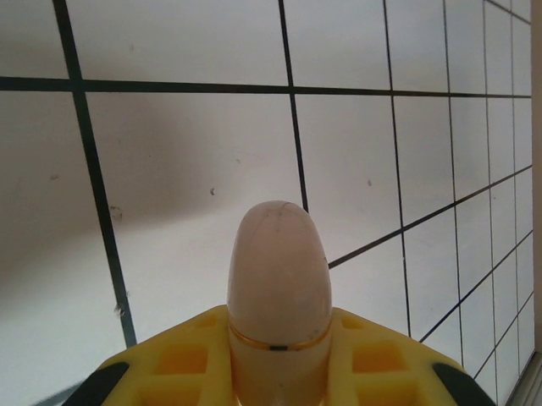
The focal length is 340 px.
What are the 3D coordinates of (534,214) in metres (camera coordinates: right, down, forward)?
(0.441, 0.016, 0.550)

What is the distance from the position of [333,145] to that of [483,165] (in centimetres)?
25.8

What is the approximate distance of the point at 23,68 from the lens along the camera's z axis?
0.330 ft

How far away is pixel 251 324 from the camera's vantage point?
0.064m

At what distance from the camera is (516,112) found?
43.4 cm

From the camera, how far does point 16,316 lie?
0.101m

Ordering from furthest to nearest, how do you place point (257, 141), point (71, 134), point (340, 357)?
point (257, 141)
point (71, 134)
point (340, 357)

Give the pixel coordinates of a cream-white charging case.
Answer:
[279,263]

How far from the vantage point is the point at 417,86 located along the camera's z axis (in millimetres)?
261

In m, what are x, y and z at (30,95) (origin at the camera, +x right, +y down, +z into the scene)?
(-0.073, -0.034, 0.102)

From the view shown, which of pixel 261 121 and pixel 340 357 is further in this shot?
pixel 261 121

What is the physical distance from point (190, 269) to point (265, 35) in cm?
11.5

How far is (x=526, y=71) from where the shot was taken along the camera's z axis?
0.461m

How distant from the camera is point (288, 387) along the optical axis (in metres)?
0.064

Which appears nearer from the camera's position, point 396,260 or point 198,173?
point 198,173

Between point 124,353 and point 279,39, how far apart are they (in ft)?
0.507

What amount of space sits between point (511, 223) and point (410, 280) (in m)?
0.276

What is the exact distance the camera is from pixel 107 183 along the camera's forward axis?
0.117m
